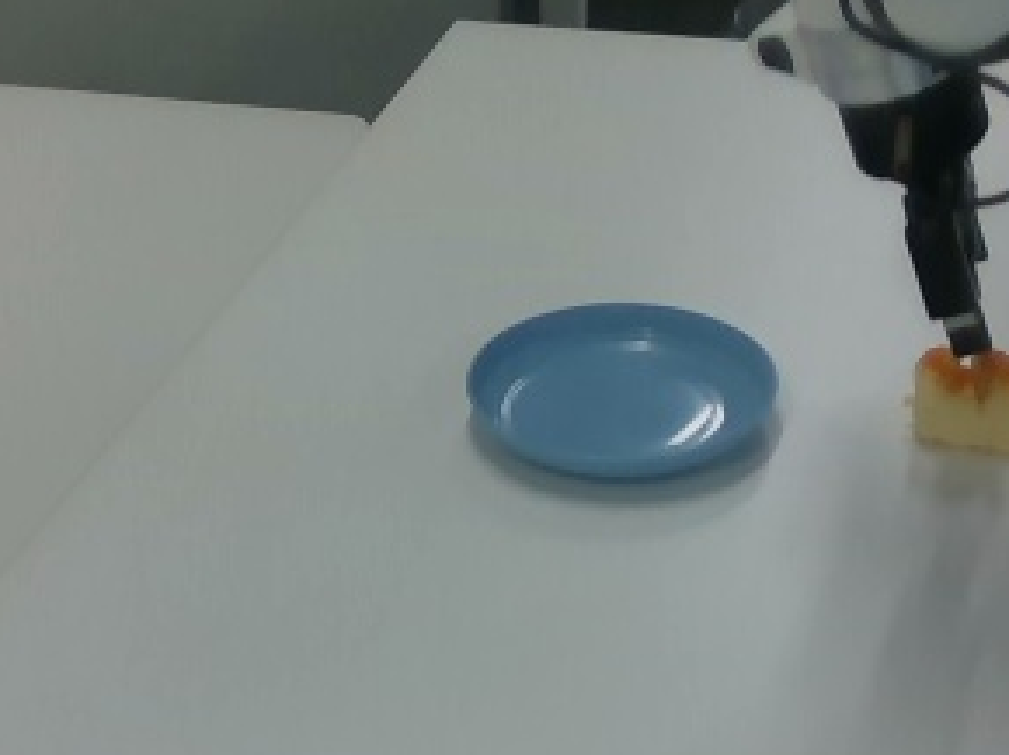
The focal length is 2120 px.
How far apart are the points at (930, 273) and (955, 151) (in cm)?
6.7
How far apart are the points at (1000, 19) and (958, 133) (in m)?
0.180
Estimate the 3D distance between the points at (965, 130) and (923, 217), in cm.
5.1
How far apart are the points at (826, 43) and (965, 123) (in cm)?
9.4
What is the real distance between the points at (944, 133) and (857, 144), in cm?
4.8
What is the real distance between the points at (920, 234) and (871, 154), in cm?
5.4
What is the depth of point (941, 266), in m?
1.164
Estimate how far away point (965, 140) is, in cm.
115.7
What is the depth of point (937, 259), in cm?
116.9
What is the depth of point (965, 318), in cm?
120.0
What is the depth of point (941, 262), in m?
1.164
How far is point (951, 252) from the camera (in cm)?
115.7
